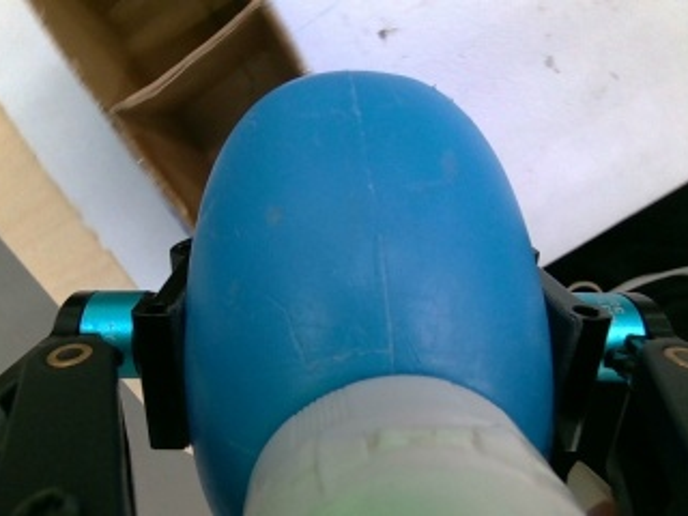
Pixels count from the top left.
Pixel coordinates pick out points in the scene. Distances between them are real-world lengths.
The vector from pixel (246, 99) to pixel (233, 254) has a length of 348 mm.
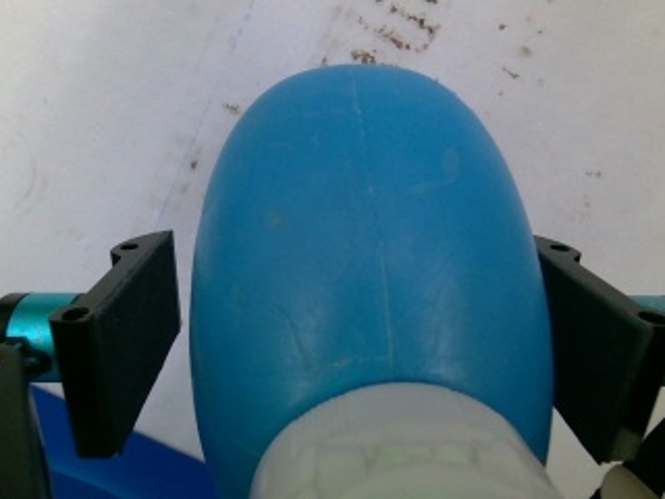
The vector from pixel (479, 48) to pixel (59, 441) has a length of 280 mm.
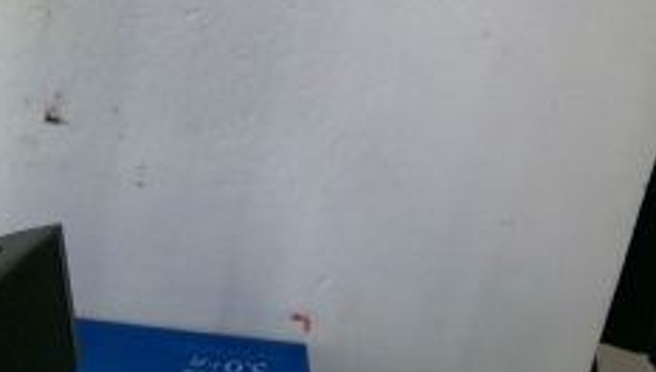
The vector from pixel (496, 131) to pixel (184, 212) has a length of 139 mm.
